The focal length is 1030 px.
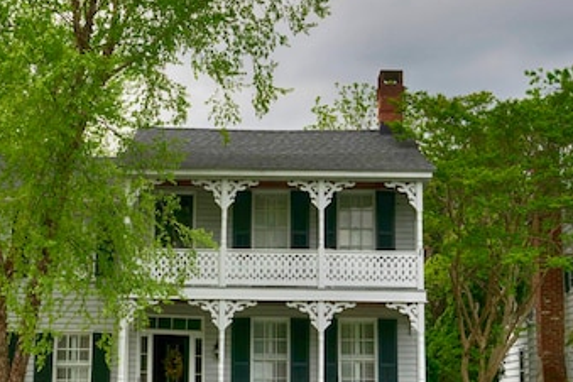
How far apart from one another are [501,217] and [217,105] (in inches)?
305

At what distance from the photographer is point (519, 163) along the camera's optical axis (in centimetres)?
2315

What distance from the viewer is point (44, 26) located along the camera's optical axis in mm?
16072

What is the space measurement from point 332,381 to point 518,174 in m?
5.96

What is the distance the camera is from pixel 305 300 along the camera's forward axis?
71.0 ft

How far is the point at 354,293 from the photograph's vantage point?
2172 cm

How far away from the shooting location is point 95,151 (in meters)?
17.8

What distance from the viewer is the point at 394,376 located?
2252 centimetres

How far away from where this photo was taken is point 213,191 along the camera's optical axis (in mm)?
22007

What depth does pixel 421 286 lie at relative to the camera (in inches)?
857

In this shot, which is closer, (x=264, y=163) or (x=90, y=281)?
(x=90, y=281)

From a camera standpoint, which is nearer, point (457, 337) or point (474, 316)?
point (474, 316)

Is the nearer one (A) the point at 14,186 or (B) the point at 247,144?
(A) the point at 14,186

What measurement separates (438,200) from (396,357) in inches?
162

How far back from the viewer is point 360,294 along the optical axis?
21726 millimetres

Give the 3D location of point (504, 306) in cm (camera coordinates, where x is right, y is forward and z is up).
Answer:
(532, 2562, -282)

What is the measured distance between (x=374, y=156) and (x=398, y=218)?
1.64 m

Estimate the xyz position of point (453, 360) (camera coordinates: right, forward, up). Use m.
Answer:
(4.74, 29.77, -4.82)

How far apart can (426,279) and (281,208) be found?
25.1ft

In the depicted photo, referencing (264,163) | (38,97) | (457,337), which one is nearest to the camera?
(38,97)

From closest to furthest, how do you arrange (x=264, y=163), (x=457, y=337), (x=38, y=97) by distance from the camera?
(x=38, y=97) < (x=264, y=163) < (x=457, y=337)

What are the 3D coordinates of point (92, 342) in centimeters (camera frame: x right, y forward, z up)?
(-421, 2228, -328)

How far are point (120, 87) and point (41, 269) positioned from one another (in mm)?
3378
